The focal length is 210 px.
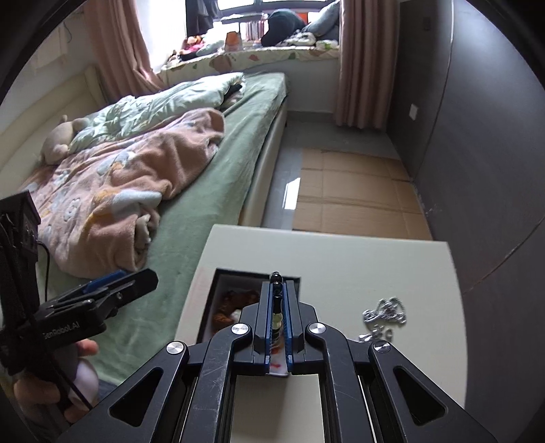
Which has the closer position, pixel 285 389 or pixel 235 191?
pixel 285 389

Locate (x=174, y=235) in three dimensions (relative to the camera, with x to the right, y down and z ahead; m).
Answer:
(-0.183, 0.003, 0.351)

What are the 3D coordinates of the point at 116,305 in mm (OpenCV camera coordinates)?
(-103, 46, 101)

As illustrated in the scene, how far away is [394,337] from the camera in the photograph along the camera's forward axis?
0.731 ft

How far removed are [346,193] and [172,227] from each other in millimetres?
864

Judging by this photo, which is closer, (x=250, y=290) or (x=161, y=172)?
(x=250, y=290)

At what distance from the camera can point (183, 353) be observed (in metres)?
0.06

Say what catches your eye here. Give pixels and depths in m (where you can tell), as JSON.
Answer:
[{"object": "dark beaded bracelet", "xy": [277, 279]}, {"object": "cream-coloured bench", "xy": [341, 259], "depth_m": 0.303}, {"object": "tangled silver chain necklace", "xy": [385, 312]}]

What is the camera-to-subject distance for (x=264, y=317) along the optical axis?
8.5cm

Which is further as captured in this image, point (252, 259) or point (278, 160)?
point (278, 160)

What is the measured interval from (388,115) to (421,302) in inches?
63.01

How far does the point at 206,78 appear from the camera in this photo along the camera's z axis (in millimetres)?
752

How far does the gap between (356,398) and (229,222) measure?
427 millimetres

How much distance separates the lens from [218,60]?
1150 mm

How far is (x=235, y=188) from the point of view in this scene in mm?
475

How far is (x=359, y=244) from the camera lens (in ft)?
1.04

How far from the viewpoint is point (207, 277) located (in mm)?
297

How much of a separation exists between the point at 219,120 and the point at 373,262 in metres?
0.57
